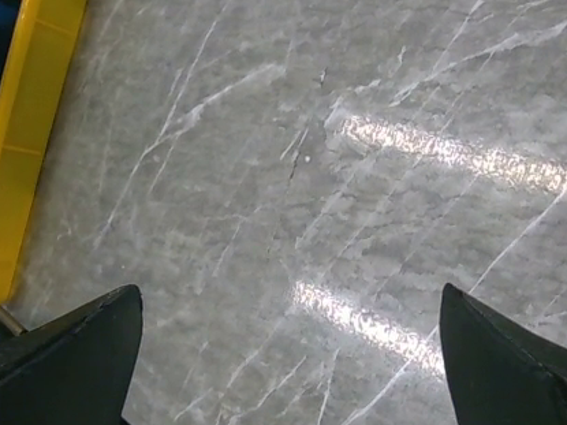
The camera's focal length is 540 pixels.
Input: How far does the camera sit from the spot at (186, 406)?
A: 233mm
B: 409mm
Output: B
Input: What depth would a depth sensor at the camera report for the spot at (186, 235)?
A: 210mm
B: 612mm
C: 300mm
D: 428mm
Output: D
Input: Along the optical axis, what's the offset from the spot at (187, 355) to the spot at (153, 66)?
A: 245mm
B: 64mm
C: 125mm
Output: B
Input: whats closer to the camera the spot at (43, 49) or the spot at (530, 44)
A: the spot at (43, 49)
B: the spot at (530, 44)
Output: B
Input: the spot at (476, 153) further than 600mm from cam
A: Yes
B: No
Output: B
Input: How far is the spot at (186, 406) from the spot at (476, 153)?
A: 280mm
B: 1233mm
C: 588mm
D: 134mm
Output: A
